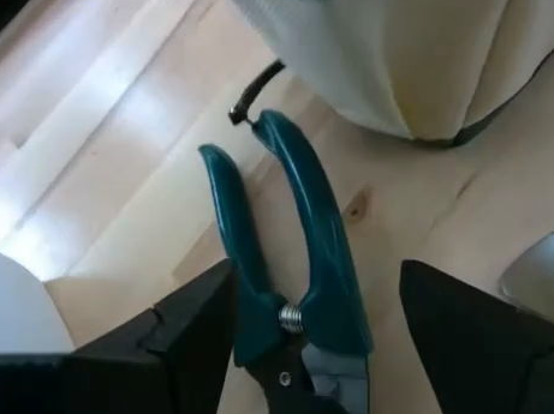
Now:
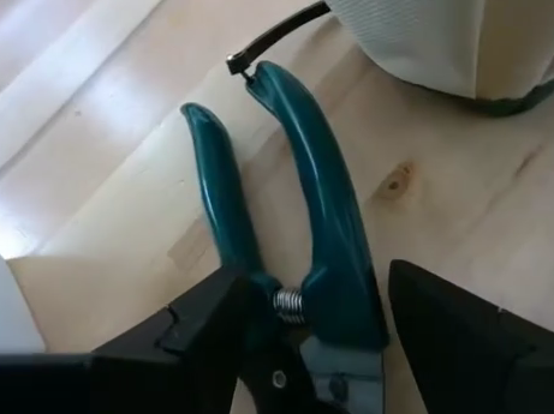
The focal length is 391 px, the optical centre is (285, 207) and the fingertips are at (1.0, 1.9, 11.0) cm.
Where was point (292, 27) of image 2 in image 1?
[265, 80]
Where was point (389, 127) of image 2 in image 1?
[351, 162]
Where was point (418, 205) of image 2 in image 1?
[377, 227]
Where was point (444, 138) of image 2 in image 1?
[395, 169]
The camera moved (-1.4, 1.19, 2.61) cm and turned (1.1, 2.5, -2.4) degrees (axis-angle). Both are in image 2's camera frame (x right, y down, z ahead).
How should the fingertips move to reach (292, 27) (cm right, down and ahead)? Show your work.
Same point in image 1: (265, 80)
Lens distortion: small
Corrected for the turn = (265, 80) rotated by (-1.1, -2.5, 2.4) degrees = (253, 87)
Shift in y = 87 − 27 = 60 px
Pixels from centre = 87 − 207 = -120 px
Depth = (focal length × move down − pixels from centre × move ahead) ÷ shift = (391 × 1.19 − (-120) × 2.61) ÷ 60 = (465.29 − (-313.2)) ÷ 60 = 778.49 ÷ 60 = 13.0 cm
Right of the camera = (x − centre x) × depth ÷ focal length = (292 − 285) × 13.0 ÷ 391 = 0.2 cm
Down from the camera = (y − centre y) × depth ÷ focal length = (27 − 207) × 13.0 ÷ 391 = -6.0 cm
From the fingertips = (right, down, depth) − fingertips = (0.2, -6.0, 13.0) − (1.0, 1.9, 11.0) = (-0.8, -7.9, 2.0) cm
Is that point where the fingertips would close? no
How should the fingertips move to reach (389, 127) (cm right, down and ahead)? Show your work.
Same point in image 1: (351, 162)
Lens distortion: small
Corrected for the turn = (351, 162) rotated by (-1.1, -2.5, 2.4) degrees = (335, 172)
Shift in x = 335 − 389 = -54 px
Pixels from centre = 335 − 285 = 50 px
Depth = (focal length × move right − pixels from centre × move ahead) ÷ shift = (391 × (-1.4) − 50 × 2.61) ÷ (-54) = (-547.4 − 130.5) ÷ (-54) = -677.9 ÷ (-54) = 12.6 cm
Right of the camera = (x − centre x) × depth ÷ focal length = (389 − 285) × 12.6 ÷ 391 = 3.4 cm
Down from the camera = (y − centre y) × depth ÷ focal length = (127 − 207) × 12.6 ÷ 391 = -2.6 cm
From the fingertips = (right, down, depth) − fingertips = (3.4, -2.6, 12.6) − (1.0, 1.9, 11.0) = (2.4, -4.5, 1.6) cm
Is that point where the fingertips would close? no
